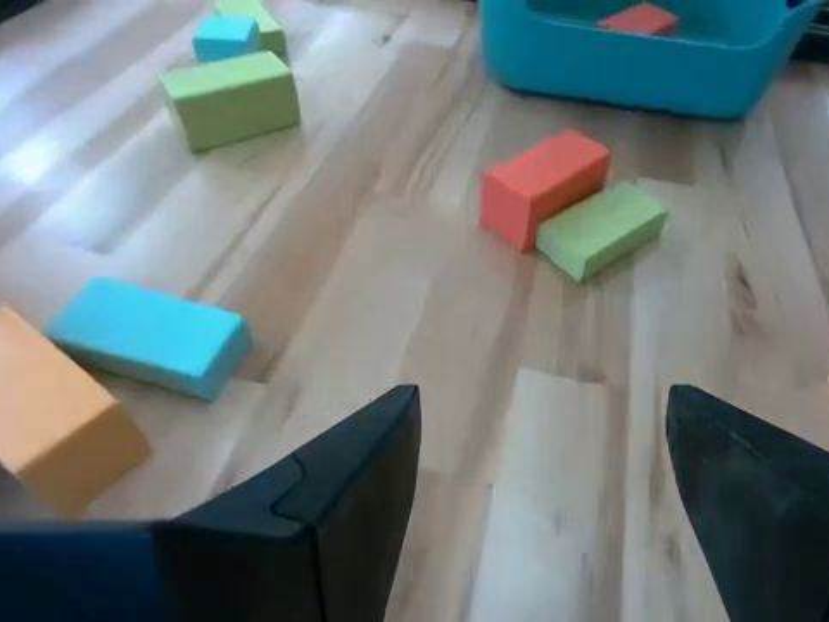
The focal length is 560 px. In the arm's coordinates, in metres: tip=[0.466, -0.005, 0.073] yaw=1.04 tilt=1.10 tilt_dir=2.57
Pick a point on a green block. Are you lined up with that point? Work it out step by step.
Green block: at (601, 232)
Spot straight below the gripper: (511, 565)
Error right in the image ≈ 0.041 m
Error up in the image ≈ 0.140 m
Image right, in the arm's axes = (cos(yaw), sin(yaw)) = (cos(1.04), sin(1.04)) = (0.506, 0.862)
Image up, in the arm's axes = (-sin(yaw), cos(yaw)) = (-0.862, 0.506)
Move = error right × image right + error up × image up = 0.041 × (0.506, 0.862) + 0.140 × (-0.862, 0.506) = (-0.100, 0.106) m
Target = tip + move = (0.466, -0.005) + (-0.100, 0.106) = (0.366, 0.101) m
Length of the move = √((-0.100)² + 0.106²) = 0.146 m
Lined up (within 0.02 m)? 0.146 ≥ 0.02, so no
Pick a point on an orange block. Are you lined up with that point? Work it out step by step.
Orange block: at (28, 403)
Spot straight below the gripper: (511, 565)
Error right in the image ≈ -0.141 m
Error up in the image ≈ 0.029 m
Image right, in the arm's axes = (cos(yaw), sin(yaw)) = (cos(1.04), sin(1.04)) = (0.506, 0.862)
Image up, in the arm's axes = (-sin(yaw), cos(yaw)) = (-0.862, 0.506)
Move = error right × image right + error up × image up = -0.141 × (0.506, 0.862) + 0.029 × (-0.862, 0.506) = (-0.096, -0.107) m
Target = tip + move = (0.466, -0.005) + (-0.096, -0.107) = (0.370, -0.112) m
Length of the move = √((-0.096)² + (-0.107)²) = 0.144 m
Lined up (within 0.02 m)? 0.144 ≥ 0.02, so no
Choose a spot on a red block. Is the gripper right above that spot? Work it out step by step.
Red block: at (544, 184)
Spot straight below the gripper: (511, 565)
Error right in the image ≈ 0.013 m
Error up in the image ≈ 0.153 m
Image right, in the arm's axes = (cos(yaw), sin(yaw)) = (cos(1.04), sin(1.04)) = (0.506, 0.862)
Image up, in the arm's axes = (-sin(yaw), cos(yaw)) = (-0.862, 0.506)
Move = error right × image right + error up × image up = 0.013 × (0.506, 0.862) + 0.153 × (-0.862, 0.506) = (-0.125, 0.089) m
Target = tip + move = (0.466, -0.005) + (-0.125, 0.089) = (0.341, 0.084) m
Length of the move = √((-0.125)² + 0.089²) = 0.153 m
Lined up (within 0.02 m)? 0.153 ≥ 0.02, so no
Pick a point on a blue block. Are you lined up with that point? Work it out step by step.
Blue block: at (147, 334)
Spot straight below the gripper: (511, 565)
Error right in the image ≈ -0.128 m
Error up in the image ≈ 0.066 m
Image right, in the arm's axes = (cos(yaw), sin(yaw)) = (cos(1.04), sin(1.04)) = (0.506, 0.862)
Image up, in the arm's axes = (-sin(yaw), cos(yaw)) = (-0.862, 0.506)
Move = error right × image right + error up × image up = -0.128 × (0.506, 0.862) + 0.066 × (-0.862, 0.506) = (-0.122, -0.077) m
Target = tip + move = (0.466, -0.005) + (-0.122, -0.077) = (0.344, -0.082) m
Length of the move = √((-0.122)² + (-0.077)²) = 0.144 m
Lined up (within 0.02 m)? 0.144 ≥ 0.02, so no
